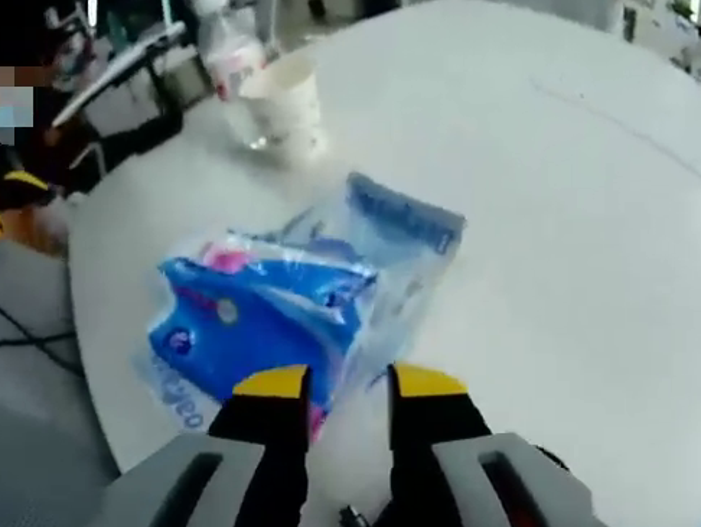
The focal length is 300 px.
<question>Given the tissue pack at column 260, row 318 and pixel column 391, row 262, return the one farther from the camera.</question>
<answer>pixel column 391, row 262</answer>
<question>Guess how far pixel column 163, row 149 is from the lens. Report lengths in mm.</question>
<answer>362 mm</answer>
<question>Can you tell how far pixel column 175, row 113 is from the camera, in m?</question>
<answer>0.386 m</answer>
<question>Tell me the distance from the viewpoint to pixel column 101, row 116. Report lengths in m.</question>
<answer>1.136 m</answer>
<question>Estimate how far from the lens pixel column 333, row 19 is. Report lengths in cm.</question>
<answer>303.8 cm</answer>
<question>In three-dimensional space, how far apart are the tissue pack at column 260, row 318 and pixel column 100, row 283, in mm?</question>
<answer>222 mm</answer>
